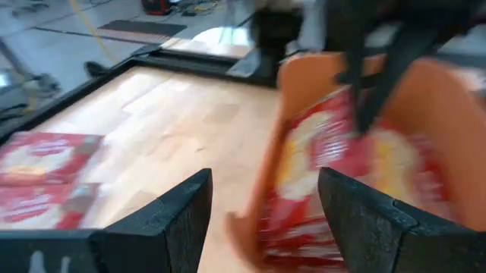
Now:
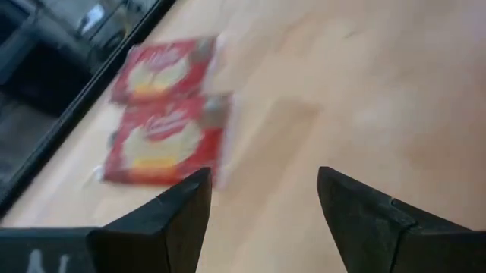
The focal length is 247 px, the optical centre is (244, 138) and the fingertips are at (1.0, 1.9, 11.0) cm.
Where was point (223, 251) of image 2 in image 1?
out of view
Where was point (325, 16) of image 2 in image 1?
[189, 133]
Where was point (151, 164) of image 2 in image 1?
out of view
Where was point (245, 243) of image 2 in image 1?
out of view
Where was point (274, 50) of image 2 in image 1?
[146, 153]
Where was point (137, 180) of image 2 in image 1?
out of view
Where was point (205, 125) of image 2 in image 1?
[68, 209]
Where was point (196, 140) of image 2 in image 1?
[54, 222]
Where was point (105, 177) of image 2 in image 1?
out of view
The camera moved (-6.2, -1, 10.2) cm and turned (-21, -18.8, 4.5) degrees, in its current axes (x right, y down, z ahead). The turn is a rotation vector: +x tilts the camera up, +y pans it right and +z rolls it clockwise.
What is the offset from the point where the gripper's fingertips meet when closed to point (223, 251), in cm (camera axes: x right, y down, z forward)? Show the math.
Match in image 1: out of view, so can't triangulate
Depth ≈ 21.1 cm
Right of the camera = (x - centre x) * depth / focal length = (223 - 244) * 21.1 / 247 = -1.8 cm
Down from the camera = (y - centre y) * depth / focal length = (251 - 138) * 21.1 / 247 = 9.7 cm
Offset = (right, down, depth) - fingertips = (-1.8, 9.7, 21.1) - (1.0, 1.9, 11.0) = (-2.8, 7.8, 10.1) cm
Is that point where the fingertips would close? no
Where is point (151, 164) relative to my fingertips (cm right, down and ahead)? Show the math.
Match in image 1: out of view, so can't triangulate
Depth ≈ 27.0 cm
Right of the camera = (x - centre x) * depth / focal length = (151 - 244) * 27.0 / 247 = -10.2 cm
Down from the camera = (y - centre y) * depth / focal length = (164 - 138) * 27.0 / 247 = 2.8 cm
Offset = (right, down, depth) - fingertips = (-10.2, 2.8, 27.0) - (1.0, 1.9, 11.0) = (-11.2, 0.9, 16.0) cm
Is that point where the fingertips would close? no
